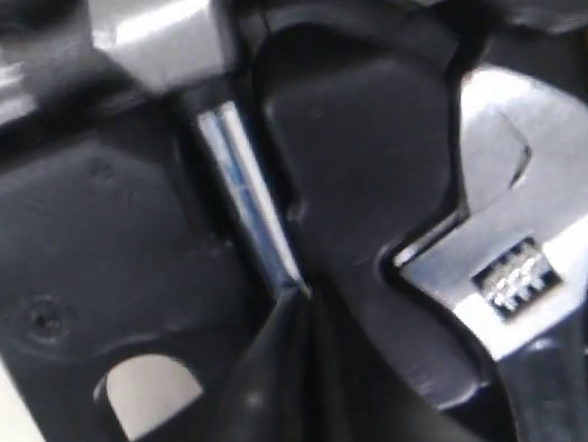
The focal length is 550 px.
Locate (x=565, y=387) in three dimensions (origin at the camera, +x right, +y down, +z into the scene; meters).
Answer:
(0.062, 0.038, 0.129)

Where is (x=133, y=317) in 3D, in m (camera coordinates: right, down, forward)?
(-0.034, 0.020, 0.118)

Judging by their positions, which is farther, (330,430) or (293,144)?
(293,144)

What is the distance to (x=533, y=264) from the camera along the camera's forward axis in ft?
0.396

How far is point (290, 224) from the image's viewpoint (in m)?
0.118

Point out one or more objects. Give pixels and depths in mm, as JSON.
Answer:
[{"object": "silver adjustable wrench", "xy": [520, 240], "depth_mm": 119}]

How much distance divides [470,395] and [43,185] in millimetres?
104

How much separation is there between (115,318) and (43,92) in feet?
0.158

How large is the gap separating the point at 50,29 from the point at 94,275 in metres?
0.049

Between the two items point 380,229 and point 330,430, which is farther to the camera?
point 380,229

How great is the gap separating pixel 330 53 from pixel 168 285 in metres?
0.059

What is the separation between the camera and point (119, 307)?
11.7 cm

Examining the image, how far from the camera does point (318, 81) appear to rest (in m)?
0.110

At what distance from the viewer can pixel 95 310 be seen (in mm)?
117

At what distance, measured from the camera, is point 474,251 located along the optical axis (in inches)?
4.71

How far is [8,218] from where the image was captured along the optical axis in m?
0.111

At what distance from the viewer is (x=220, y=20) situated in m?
0.103

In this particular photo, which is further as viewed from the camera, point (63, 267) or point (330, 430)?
point (63, 267)
